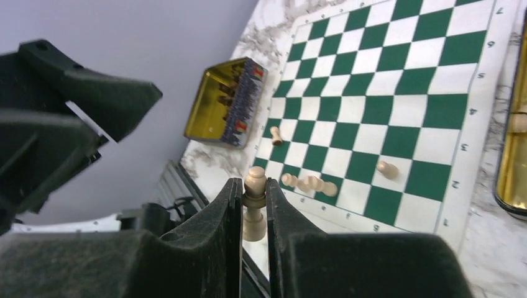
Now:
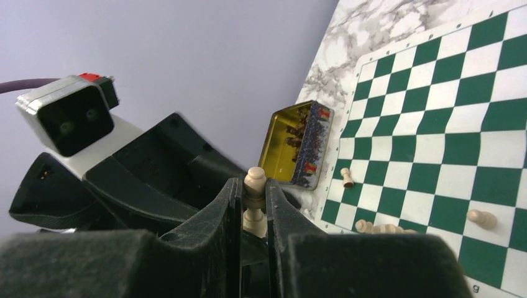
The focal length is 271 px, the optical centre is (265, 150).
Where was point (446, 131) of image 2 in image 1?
[367, 94]
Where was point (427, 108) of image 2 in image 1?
[353, 72]
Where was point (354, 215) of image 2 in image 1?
[280, 171]
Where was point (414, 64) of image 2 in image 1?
[345, 30]
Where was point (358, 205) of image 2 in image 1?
[285, 162]
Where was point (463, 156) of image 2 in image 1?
[378, 117]
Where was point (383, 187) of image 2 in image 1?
[308, 144]
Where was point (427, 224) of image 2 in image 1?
[343, 177]
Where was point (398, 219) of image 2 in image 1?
[320, 173]
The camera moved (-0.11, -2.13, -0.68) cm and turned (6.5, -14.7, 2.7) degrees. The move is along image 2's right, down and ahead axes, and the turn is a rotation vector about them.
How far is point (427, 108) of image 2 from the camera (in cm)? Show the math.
Same point in image 1: (353, 72)
Lens distortion: small
With the camera's turn undone = (353, 72) rotated by (-6.5, 14.7, -2.7) degrees = (431, 91)
Parallax in y = 91 − 108 = -17 px
Pixels from centre = 91 − 150 = -59 px
Depth = (focal length × move down − pixels from centre × move ahead) / parallax = (271 × (-2.13) − (-59) × (-0.68)) / (-17) = (-577.23 − 40.12) / (-17) = -617.35 / (-17) = 36.3 cm
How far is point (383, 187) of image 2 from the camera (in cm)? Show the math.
Same point in image 1: (308, 144)
Lens distortion: small
With the camera's turn undone = (308, 144) rotated by (-6.5, 14.7, -2.7) degrees = (385, 172)
Parallax in y = 172 − 187 = -15 px
Pixels from centre = 172 − 150 = 22 px
Depth = (focal length × move down − pixels from centre × move ahead) / parallax = (271 × (-2.13) − 22 × (-0.68)) / (-15) = (-577.23 − (-14.96)) / (-15) = -562.27 / (-15) = 37.5 cm
